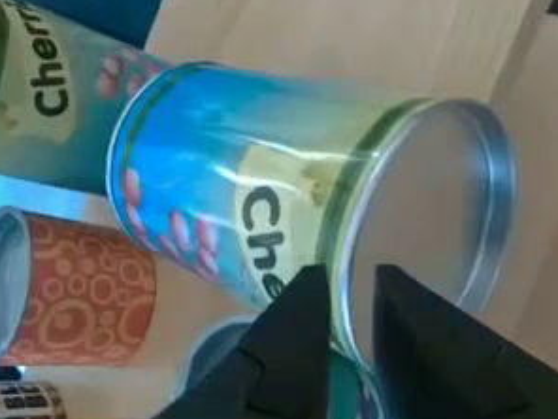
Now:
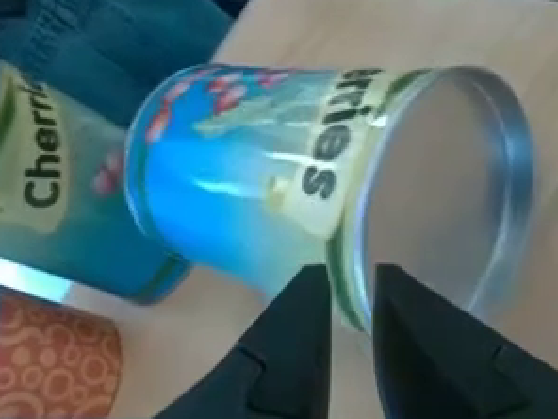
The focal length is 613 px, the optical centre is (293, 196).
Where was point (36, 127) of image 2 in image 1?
[32, 37]
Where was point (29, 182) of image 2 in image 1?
[37, 91]
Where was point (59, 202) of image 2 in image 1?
[69, 109]
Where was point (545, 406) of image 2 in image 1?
on the gripper
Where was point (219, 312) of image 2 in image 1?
hidden
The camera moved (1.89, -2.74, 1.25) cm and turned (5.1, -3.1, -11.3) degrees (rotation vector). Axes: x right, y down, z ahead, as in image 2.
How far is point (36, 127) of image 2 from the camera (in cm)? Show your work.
In image 1: (32, 37)
Lens distortion: small
Corrected for the turn = (32, 37) rotated by (-5.1, 3.1, 11.3) degrees = (104, 54)
Parallax in y = 54 - 127 = -73 px
Pixels from centre = 54 - 196 = -142 px
Depth = (focal length × move down - pixels from centre × move ahead) / parallax = (613 × (-2.74) - (-142) × 1.25) / (-73) = (-1679.62 - (-177.5)) / (-73) = -1502.12 / (-73) = 20.6 cm
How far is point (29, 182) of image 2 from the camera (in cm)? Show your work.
In image 1: (37, 91)
Lens distortion: small
Corrected for the turn = (37, 91) rotated by (-5.1, 3.1, 11.3) degrees = (97, 105)
Parallax in y = 105 - 182 = -77 px
Pixels from centre = 105 - 196 = -91 px
Depth = (focal length × move down - pixels from centre × move ahead) / parallax = (613 × (-2.74) - (-91) × 1.25) / (-77) = (-1679.62 - (-113.75)) / (-77) = -1565.87 / (-77) = 20.3 cm
